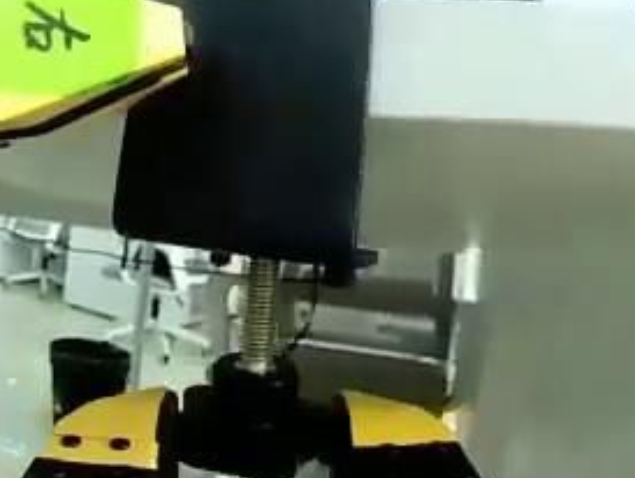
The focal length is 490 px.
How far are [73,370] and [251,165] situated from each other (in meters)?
1.39

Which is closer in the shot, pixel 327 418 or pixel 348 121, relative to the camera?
pixel 348 121

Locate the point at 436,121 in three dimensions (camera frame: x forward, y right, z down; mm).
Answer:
(84, 22, -20)

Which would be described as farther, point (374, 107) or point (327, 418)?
point (327, 418)

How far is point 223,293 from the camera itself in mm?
1007

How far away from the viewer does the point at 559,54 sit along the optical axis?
0.08 meters

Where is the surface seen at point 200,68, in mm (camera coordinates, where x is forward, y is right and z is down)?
(86, -22, -32)

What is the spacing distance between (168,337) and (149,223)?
236.0 centimetres

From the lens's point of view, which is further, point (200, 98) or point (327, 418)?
point (327, 418)

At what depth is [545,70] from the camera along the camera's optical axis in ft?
0.25

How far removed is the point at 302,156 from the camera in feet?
0.27

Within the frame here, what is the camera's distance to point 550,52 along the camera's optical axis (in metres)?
0.08

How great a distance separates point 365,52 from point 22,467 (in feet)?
4.39

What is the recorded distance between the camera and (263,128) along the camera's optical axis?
3.32 inches

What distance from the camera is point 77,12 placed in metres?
0.06

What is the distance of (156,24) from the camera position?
0.07 m

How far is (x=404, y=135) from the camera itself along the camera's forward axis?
91mm

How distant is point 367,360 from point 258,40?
110.3 centimetres

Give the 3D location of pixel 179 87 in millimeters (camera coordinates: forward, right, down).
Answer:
(88, -26, -29)

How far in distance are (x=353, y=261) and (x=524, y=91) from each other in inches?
1.65
